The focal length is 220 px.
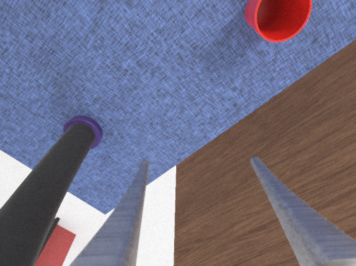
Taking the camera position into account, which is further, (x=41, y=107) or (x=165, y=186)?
(x=165, y=186)

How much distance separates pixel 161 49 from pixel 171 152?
0.853 feet

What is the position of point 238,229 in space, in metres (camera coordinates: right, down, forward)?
(0.204, 0.326, 0.723)

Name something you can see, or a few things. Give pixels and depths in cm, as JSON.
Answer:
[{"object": "cup", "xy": [277, 17], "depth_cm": 38.4}]

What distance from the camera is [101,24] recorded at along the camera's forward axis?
0.414 meters

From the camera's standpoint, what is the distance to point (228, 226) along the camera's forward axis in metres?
0.761

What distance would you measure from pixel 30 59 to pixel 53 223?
1.879 metres

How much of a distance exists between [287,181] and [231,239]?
0.269 m

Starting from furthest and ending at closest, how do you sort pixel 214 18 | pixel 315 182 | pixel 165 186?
1. pixel 165 186
2. pixel 315 182
3. pixel 214 18

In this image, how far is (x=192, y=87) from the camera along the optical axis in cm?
47.8

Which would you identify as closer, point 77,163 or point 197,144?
point 77,163

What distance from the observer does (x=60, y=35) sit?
16.74 inches

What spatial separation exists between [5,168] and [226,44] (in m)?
1.922

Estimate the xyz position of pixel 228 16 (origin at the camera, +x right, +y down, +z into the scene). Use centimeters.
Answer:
(9.5, -22.1, 40.5)

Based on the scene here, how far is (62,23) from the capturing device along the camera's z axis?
0.414 metres

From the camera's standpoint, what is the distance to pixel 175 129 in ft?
1.752

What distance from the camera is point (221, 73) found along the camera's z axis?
0.461 m

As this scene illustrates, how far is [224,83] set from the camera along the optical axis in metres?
0.472
